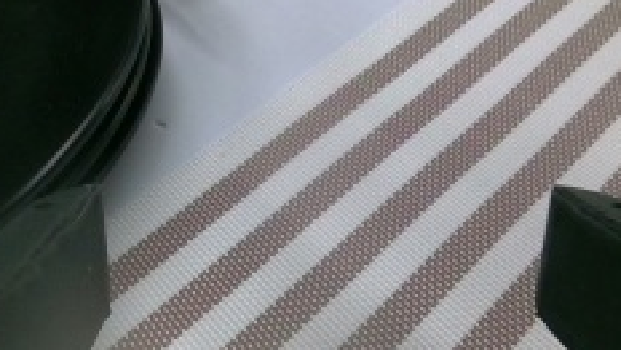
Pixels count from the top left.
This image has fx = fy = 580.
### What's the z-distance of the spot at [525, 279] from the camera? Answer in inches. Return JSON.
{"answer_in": 6.9}

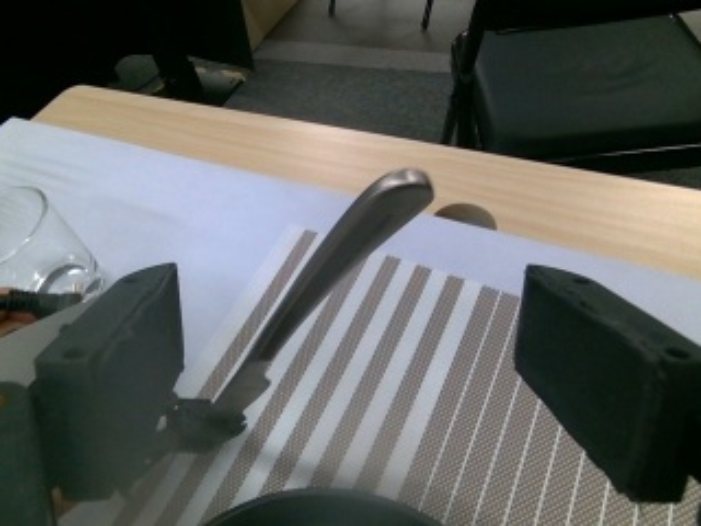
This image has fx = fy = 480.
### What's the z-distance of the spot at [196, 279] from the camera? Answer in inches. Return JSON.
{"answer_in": 13.9}

